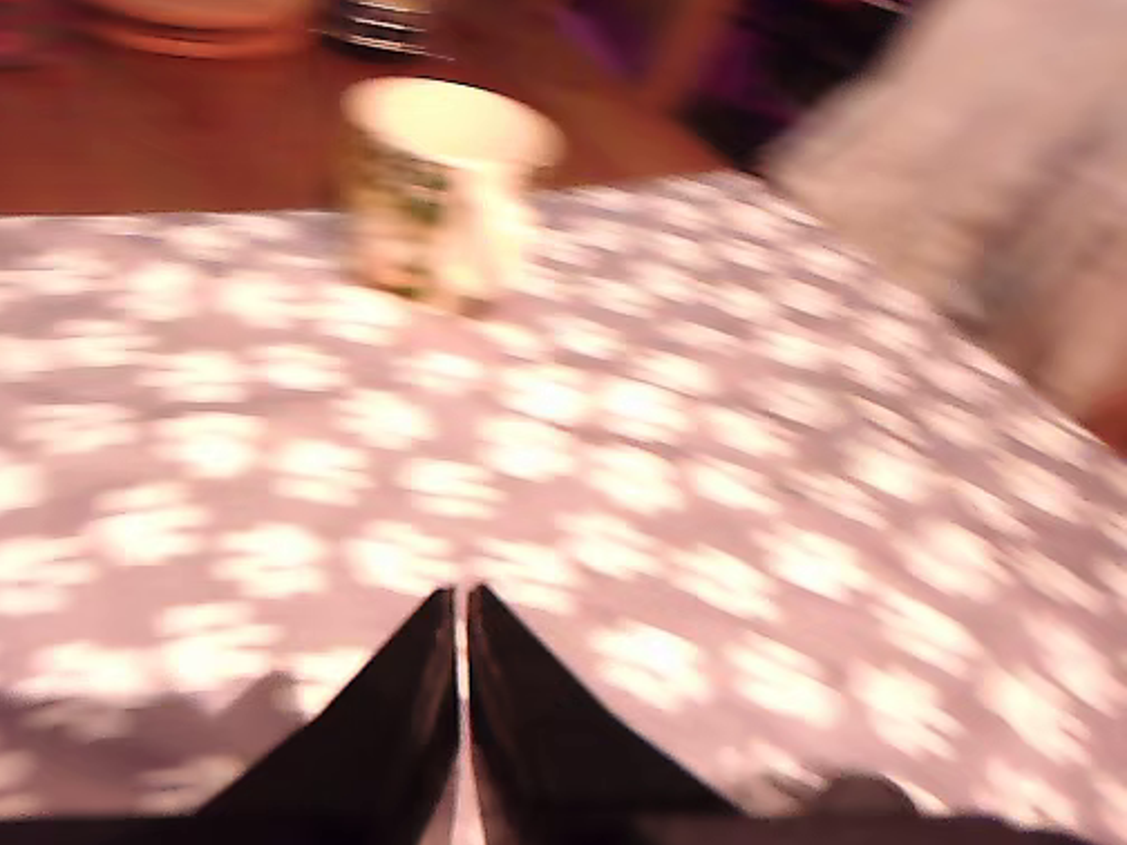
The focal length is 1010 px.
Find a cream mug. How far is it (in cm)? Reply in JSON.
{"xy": [419, 184], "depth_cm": 42.2}
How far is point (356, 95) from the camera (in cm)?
64.1
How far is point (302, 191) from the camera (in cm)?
52.8
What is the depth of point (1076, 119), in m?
0.645
